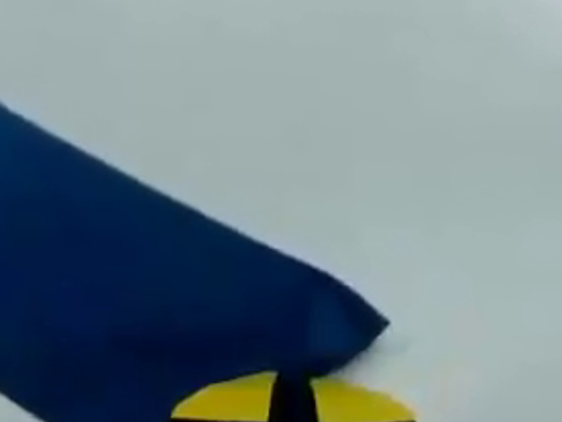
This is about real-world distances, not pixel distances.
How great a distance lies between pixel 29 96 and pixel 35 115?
0.072 feet

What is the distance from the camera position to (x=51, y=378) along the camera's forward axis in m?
0.115

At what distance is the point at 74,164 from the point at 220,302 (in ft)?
0.308

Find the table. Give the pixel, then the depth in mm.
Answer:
[424, 107], 198 mm

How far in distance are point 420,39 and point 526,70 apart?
7.0cm

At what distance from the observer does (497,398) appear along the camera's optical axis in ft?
0.372

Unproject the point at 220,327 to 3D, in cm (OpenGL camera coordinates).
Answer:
(-1.8, -3.5, -12.7)

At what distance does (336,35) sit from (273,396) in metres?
0.206

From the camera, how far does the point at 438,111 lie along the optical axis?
0.197 m

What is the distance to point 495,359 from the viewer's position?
0.122 meters

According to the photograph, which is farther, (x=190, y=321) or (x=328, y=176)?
(x=328, y=176)

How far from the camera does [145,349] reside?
0.122 meters

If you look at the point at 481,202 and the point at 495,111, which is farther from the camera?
the point at 495,111

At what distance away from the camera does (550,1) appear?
11.90 inches

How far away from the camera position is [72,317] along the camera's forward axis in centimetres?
12.6

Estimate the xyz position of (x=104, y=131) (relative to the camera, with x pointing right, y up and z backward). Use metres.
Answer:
(-0.083, 0.036, -0.188)

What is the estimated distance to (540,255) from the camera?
14.5cm
